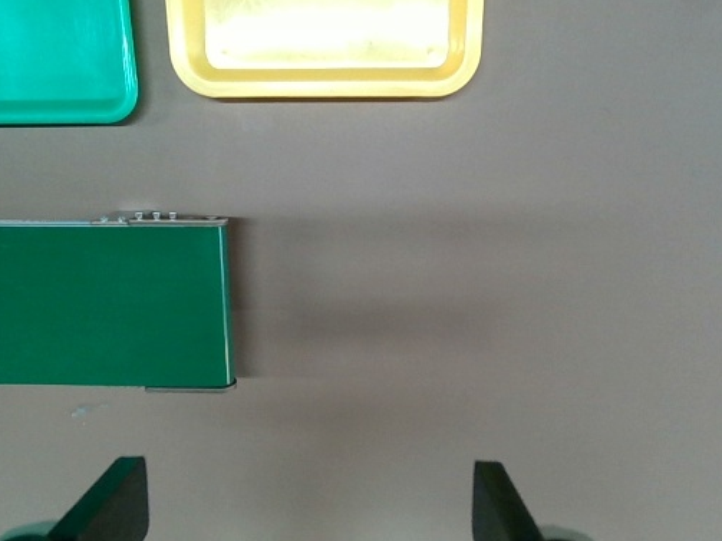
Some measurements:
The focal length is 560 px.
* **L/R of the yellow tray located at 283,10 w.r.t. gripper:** Left.
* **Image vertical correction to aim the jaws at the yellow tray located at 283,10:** Up.
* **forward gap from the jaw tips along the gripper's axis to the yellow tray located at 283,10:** 14.0 in.
